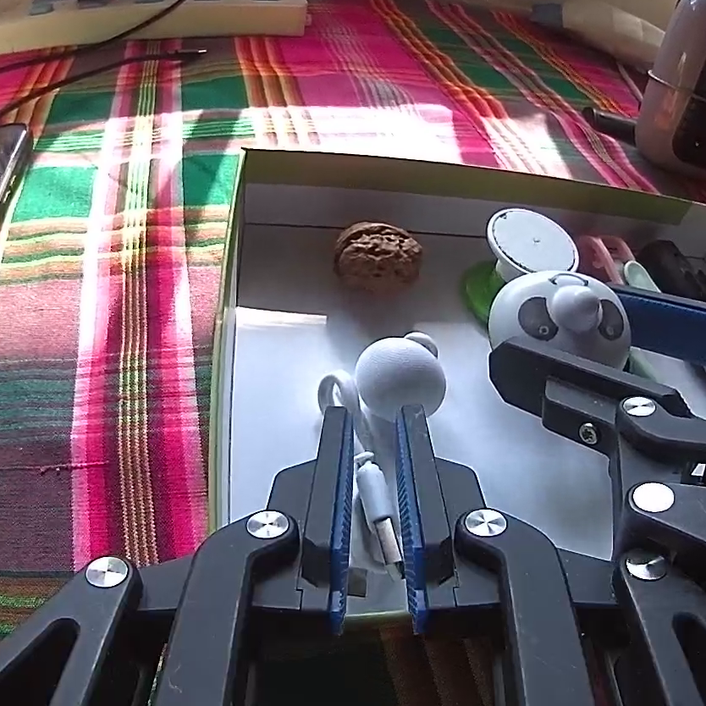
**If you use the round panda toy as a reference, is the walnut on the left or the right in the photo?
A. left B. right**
A.

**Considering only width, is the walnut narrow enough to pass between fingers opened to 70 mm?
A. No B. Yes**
B.

